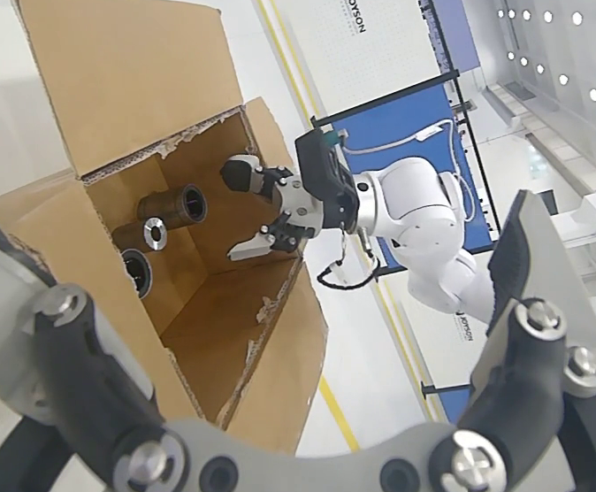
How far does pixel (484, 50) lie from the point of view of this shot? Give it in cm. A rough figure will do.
729 centimetres
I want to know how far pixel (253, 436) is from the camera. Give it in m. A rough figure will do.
0.40 metres
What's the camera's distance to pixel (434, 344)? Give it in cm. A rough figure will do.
405 centimetres
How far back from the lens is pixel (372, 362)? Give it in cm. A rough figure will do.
335 centimetres
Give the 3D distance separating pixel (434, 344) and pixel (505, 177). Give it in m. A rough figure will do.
4.17 metres
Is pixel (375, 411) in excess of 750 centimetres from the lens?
no
